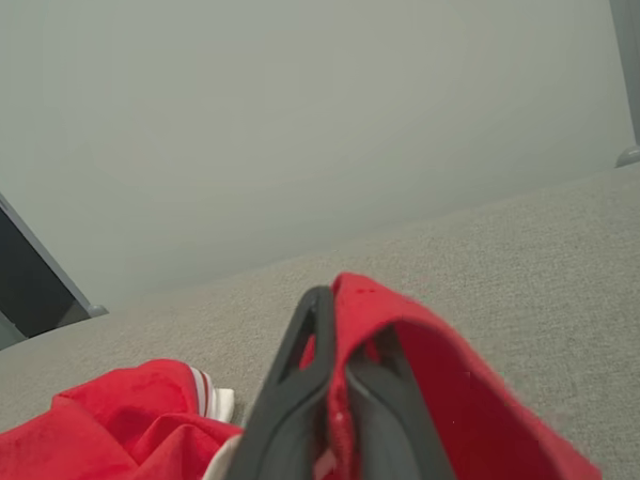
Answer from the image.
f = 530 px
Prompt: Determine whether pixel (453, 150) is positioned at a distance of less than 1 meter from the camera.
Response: Yes.

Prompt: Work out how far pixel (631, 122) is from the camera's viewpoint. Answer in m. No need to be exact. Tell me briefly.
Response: Relative to the camera, pixel (631, 122) sits at a depth of 0.63 meters.

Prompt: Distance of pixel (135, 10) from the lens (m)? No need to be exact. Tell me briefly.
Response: Along the camera's viewing axis, pixel (135, 10) is 0.70 meters out.

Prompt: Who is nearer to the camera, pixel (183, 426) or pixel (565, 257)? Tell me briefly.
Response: Of pixel (183, 426) and pixel (565, 257), the one in front from the camera's view is pixel (183, 426).

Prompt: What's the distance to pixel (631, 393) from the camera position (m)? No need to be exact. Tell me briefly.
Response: Pixel (631, 393) has a depth from the camera of 0.22 meters.

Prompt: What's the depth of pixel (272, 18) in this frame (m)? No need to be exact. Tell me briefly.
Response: The camera is separated from pixel (272, 18) by 0.66 meters.

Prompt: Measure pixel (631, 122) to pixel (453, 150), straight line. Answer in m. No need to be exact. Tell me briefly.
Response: A string stretched from pixel (631, 122) to pixel (453, 150) would measure 0.22 meters.

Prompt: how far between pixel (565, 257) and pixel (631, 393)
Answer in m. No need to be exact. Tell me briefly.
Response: As the crow flies, pixel (565, 257) to pixel (631, 393) is 0.12 meters.

